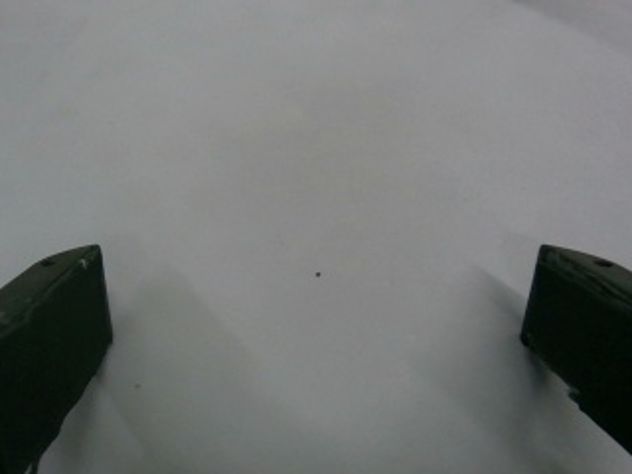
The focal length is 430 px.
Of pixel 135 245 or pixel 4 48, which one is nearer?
pixel 135 245

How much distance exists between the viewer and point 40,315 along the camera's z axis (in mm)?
62

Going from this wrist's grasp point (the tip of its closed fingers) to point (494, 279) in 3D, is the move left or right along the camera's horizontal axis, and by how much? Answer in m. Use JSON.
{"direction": "right", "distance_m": 0.044}

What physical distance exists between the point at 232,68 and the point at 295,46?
0.02m

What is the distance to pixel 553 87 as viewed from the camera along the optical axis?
0.14 metres

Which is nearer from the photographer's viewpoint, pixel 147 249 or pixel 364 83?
pixel 147 249

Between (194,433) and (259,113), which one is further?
(259,113)

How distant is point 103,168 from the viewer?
0.365 ft

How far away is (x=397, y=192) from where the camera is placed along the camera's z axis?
11.6 cm

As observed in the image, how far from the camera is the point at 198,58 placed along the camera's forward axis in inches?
5.18

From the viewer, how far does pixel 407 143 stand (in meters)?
0.12

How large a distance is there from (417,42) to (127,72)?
0.09 m

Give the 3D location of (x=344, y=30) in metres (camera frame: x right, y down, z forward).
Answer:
(0.009, -0.068, 0.141)

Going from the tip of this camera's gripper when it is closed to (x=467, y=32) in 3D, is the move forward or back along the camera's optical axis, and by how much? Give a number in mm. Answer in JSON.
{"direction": "forward", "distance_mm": 32}

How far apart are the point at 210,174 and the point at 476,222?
0.07 m

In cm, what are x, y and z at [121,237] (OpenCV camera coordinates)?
(-4.9, 0.0, 10.3)

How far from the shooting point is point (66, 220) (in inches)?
4.10

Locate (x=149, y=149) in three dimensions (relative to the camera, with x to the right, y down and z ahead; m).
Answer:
(-0.047, -0.024, 0.115)

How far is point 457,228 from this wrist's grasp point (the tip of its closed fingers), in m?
0.04

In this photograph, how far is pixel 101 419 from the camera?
86 mm

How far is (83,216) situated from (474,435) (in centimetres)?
10.4

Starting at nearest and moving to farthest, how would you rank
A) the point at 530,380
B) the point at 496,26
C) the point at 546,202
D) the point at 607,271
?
the point at 607,271 → the point at 530,380 → the point at 546,202 → the point at 496,26

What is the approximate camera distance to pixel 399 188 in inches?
4.58

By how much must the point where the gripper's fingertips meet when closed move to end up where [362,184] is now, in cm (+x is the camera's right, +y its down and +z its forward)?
(1.4, -2.2, 0.3)

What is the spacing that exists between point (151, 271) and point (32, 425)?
45 millimetres

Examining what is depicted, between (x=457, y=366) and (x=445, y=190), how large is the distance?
4.5 centimetres

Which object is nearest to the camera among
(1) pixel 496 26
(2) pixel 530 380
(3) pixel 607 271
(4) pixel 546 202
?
(3) pixel 607 271
